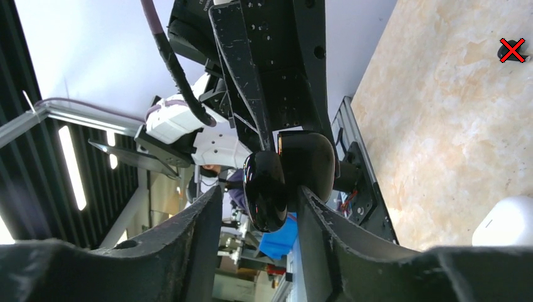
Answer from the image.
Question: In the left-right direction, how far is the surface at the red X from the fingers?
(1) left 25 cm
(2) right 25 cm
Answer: 2

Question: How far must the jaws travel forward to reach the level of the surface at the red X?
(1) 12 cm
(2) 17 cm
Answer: 2

